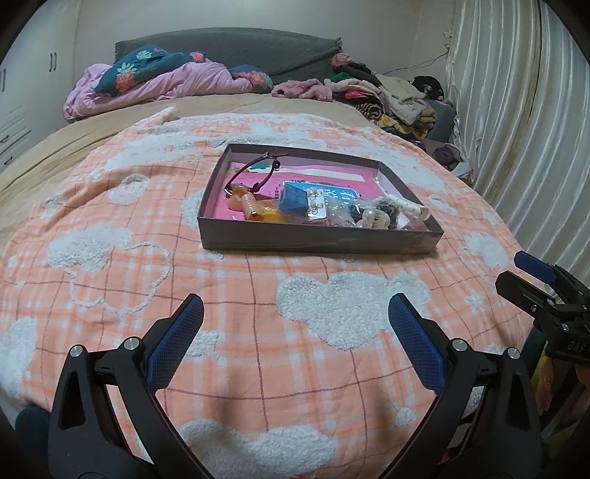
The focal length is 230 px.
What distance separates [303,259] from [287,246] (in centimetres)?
2.1

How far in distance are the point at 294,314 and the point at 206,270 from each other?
0.092 meters

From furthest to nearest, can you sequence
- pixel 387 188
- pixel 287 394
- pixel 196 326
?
pixel 387 188 → pixel 287 394 → pixel 196 326

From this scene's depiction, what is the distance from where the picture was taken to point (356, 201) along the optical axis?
1.033 ft

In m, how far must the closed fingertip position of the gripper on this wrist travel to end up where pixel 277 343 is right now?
0.066

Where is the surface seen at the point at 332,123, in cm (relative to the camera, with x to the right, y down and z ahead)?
(13.9, -40.5, 74.7)

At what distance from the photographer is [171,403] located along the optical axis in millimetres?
114

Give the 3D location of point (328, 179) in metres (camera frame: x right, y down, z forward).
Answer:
(0.059, -0.098, 0.391)

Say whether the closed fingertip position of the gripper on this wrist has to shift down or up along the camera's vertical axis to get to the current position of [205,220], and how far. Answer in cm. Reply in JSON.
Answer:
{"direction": "up", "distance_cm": 4.8}

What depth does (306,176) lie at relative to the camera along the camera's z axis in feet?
1.264

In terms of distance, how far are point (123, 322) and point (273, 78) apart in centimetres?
207.9

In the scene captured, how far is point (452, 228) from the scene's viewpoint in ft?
1.103

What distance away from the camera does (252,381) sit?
0.142 meters

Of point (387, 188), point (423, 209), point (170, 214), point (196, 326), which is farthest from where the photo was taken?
point (387, 188)

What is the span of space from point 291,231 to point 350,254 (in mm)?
81

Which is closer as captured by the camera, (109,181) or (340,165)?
(109,181)

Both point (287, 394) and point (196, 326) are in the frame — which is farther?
point (287, 394)

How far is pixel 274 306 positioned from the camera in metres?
0.193

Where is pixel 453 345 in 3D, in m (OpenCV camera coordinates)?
(0.059, 0.041, 0.061)

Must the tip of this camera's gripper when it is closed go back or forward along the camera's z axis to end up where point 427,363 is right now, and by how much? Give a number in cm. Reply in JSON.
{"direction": "back", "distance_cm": 6.6}

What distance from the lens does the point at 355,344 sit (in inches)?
6.94

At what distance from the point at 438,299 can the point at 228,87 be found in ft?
4.985

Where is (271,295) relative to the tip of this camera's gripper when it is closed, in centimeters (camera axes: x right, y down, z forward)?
(-2.1, 2.0, 6.9)

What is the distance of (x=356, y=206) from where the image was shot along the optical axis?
0.991ft

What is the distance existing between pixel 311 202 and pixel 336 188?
3.51 inches

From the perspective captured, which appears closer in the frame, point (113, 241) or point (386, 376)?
point (386, 376)

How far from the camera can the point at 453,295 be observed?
231 millimetres
